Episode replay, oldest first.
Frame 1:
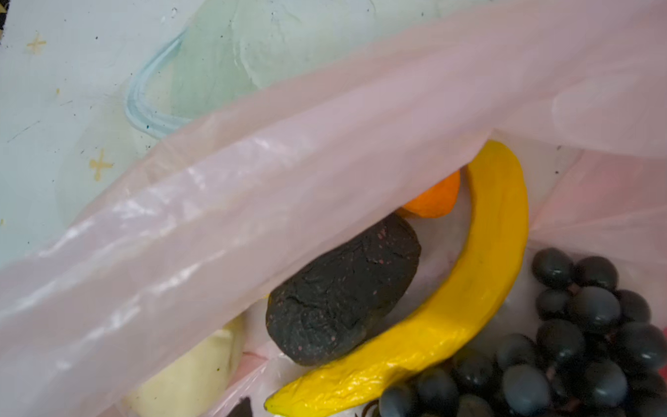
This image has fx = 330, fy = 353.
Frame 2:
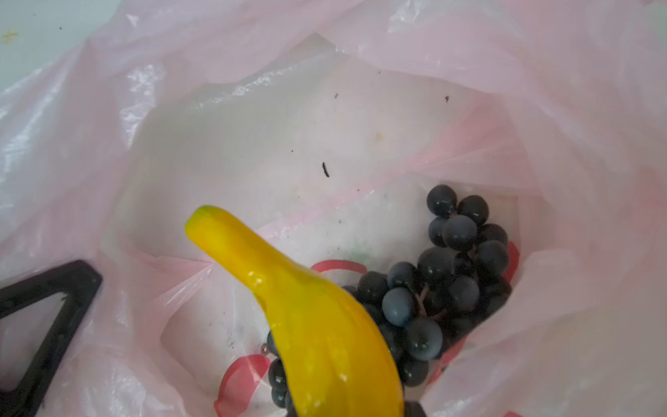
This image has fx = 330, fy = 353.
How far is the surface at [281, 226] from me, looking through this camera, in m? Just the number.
0.245

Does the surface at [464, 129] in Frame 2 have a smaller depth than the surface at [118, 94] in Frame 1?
Yes

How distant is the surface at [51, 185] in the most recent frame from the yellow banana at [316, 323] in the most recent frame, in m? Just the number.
0.137

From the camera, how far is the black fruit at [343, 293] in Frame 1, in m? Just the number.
0.151

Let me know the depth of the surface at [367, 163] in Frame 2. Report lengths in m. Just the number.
0.232

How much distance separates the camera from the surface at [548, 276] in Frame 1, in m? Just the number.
0.157

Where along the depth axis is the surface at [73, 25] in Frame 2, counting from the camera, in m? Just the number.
0.347

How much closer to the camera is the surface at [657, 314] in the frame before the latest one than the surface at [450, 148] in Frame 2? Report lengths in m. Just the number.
0.067

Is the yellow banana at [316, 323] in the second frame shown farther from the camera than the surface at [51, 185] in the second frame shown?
No

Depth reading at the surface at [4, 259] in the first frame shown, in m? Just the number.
0.299

